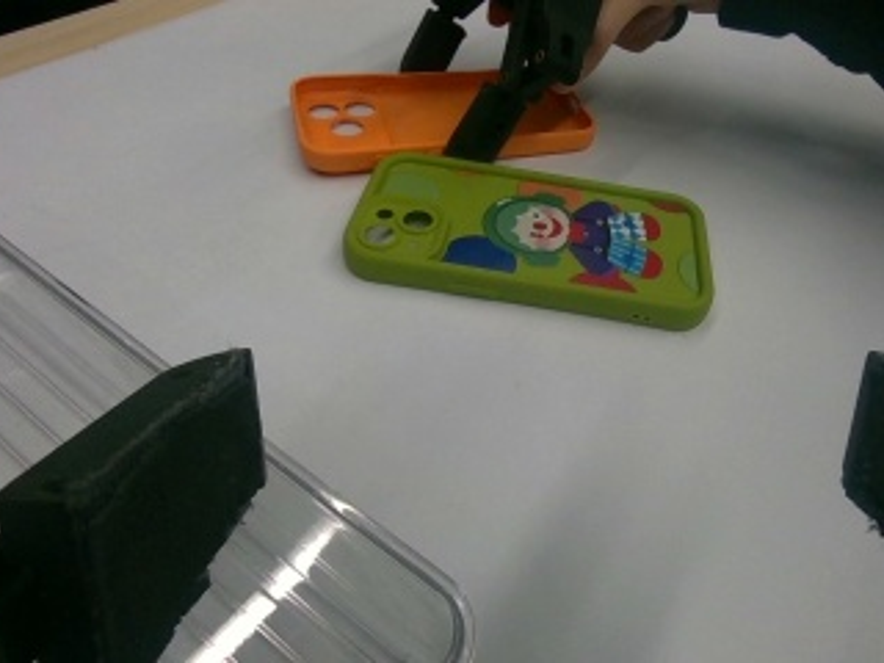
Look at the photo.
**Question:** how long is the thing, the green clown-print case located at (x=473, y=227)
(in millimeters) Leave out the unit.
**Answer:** 150

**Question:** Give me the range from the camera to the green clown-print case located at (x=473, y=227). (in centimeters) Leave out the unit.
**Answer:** 25.3

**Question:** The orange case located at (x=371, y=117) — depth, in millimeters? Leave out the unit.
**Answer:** 318

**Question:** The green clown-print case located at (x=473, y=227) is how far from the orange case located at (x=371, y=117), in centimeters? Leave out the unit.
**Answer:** 11.1

